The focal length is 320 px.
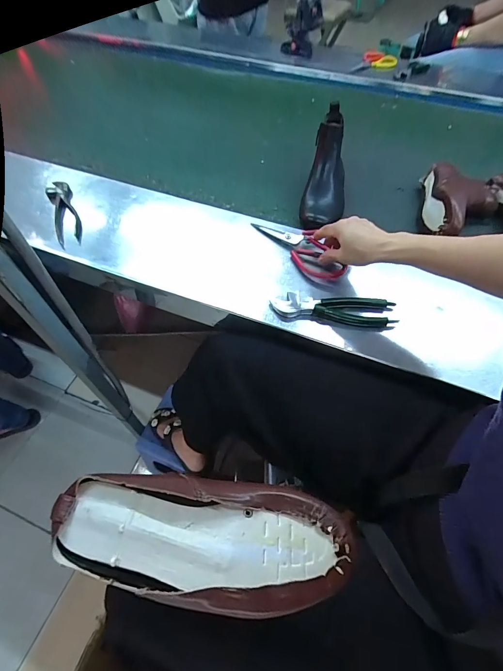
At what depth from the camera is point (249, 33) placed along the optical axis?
131.6cm

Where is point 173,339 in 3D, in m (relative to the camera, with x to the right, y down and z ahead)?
(-0.332, 0.015, 1.379)

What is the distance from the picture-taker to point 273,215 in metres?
0.689

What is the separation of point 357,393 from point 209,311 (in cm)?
26.3

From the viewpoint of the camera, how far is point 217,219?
0.618 m

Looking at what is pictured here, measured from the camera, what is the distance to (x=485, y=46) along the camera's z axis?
1030 mm

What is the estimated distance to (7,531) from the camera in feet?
3.335

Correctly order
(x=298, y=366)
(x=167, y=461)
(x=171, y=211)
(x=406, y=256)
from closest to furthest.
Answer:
(x=406, y=256) < (x=298, y=366) < (x=171, y=211) < (x=167, y=461)

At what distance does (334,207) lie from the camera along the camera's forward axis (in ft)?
2.022

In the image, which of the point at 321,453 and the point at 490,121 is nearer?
the point at 321,453

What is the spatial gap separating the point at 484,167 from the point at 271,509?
133.3 centimetres

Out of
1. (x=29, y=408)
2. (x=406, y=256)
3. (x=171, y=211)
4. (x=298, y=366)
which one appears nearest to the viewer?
(x=406, y=256)

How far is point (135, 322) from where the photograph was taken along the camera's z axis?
1.027m

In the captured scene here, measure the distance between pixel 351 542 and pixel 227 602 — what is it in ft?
0.334

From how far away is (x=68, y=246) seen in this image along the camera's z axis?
0.587 metres

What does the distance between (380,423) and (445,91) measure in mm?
1147

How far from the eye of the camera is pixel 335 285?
544 mm

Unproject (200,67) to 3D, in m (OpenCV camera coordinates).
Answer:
(-0.175, -0.918, 1.107)

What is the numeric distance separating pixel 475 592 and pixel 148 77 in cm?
155.4

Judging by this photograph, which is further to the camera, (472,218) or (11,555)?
(11,555)

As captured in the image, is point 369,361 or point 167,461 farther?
point 167,461

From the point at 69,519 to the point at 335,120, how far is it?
0.751 metres

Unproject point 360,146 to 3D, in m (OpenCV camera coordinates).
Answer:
(0.349, -0.606, 1.038)
